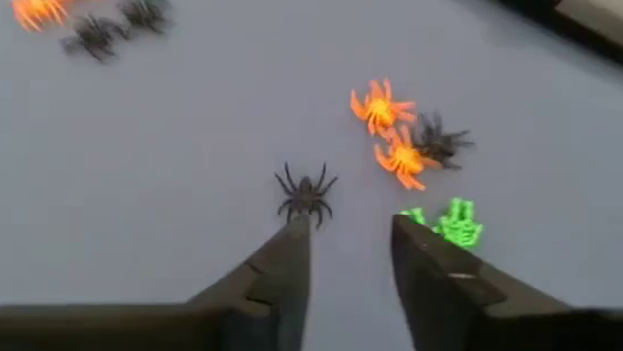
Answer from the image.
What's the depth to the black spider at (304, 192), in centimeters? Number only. 18.1
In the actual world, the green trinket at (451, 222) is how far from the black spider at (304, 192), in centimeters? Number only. 7.1
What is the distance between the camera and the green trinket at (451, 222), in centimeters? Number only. 16.8
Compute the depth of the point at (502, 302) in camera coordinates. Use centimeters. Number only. 5.9
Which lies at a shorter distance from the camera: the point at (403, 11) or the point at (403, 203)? point at (403, 203)
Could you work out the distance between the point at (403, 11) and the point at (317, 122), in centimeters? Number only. 9.6
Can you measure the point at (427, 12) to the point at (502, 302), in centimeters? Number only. 21.3
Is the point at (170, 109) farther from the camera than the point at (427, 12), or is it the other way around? point at (427, 12)
